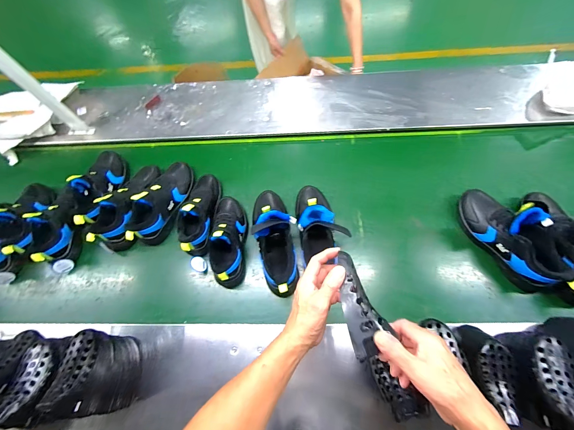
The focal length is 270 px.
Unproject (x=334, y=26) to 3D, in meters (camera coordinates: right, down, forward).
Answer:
(0.402, -1.590, 2.234)

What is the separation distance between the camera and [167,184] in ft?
2.479

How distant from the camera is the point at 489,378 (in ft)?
1.528

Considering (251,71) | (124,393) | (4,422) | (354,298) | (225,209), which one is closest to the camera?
(354,298)

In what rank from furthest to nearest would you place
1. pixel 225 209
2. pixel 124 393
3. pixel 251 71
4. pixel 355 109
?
1. pixel 251 71
2. pixel 355 109
3. pixel 225 209
4. pixel 124 393

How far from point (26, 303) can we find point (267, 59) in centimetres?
154.4

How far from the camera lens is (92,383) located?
0.489 meters

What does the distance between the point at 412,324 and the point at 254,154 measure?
0.673m

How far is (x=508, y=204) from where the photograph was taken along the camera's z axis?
2.411ft

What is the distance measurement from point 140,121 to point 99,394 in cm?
78.4

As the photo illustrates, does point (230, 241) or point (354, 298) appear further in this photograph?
point (230, 241)

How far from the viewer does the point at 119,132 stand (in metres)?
0.916

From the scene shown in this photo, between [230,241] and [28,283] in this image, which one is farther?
[28,283]

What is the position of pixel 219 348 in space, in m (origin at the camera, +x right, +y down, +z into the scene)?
(-0.161, 0.321, 0.637)

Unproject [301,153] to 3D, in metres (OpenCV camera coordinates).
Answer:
(0.048, -0.199, 0.849)

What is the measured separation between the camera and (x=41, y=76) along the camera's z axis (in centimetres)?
128.3

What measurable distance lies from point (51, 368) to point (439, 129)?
3.759 ft

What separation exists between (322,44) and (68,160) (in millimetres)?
2185

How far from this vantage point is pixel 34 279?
2.555ft

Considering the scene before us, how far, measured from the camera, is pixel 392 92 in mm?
892

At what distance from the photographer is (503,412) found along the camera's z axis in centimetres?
43.7

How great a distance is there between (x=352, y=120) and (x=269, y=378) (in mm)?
768

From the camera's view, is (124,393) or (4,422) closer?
(4,422)
